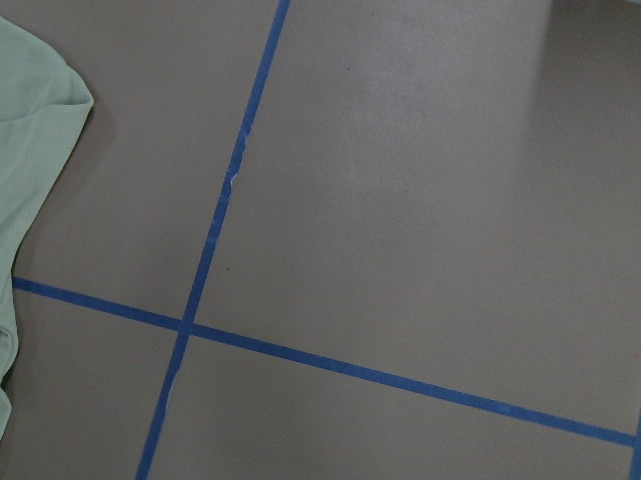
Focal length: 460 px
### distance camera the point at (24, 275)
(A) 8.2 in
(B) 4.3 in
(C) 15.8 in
(C)

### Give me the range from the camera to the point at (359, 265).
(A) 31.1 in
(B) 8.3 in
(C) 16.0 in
(C)

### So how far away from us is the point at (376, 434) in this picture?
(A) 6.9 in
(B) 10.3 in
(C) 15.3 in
(C)

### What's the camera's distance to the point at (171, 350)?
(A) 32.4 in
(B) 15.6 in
(B)

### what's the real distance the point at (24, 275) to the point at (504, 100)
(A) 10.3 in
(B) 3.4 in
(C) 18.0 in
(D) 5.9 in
(C)

